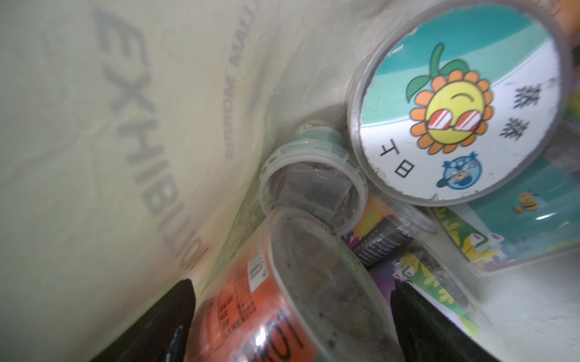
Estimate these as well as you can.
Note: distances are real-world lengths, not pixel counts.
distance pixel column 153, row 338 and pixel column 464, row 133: approximately 14.6 cm
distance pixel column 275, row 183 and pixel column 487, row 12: approximately 11.8 cm
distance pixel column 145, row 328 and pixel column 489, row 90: approximately 15.5 cm
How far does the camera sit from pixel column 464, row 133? approximately 9.1 cm
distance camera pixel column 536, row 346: approximately 11.2 cm
